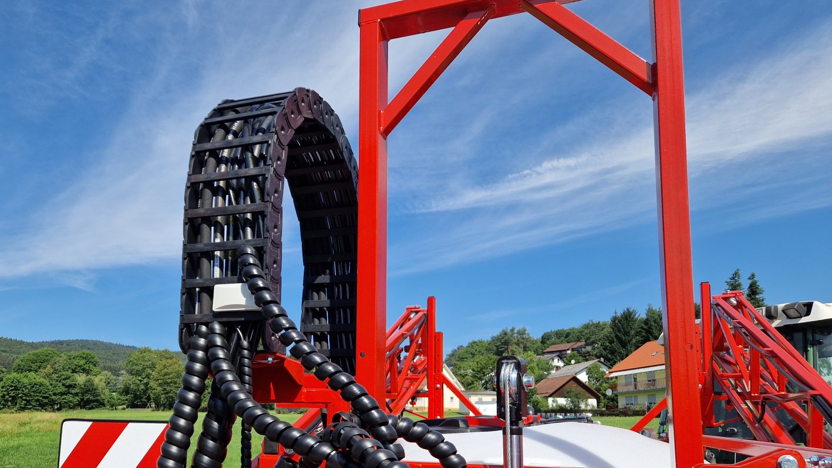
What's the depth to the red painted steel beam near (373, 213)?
4.2 feet.
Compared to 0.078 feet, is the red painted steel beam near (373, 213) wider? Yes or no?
Yes.
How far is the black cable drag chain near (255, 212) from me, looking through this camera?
3.9 feet.
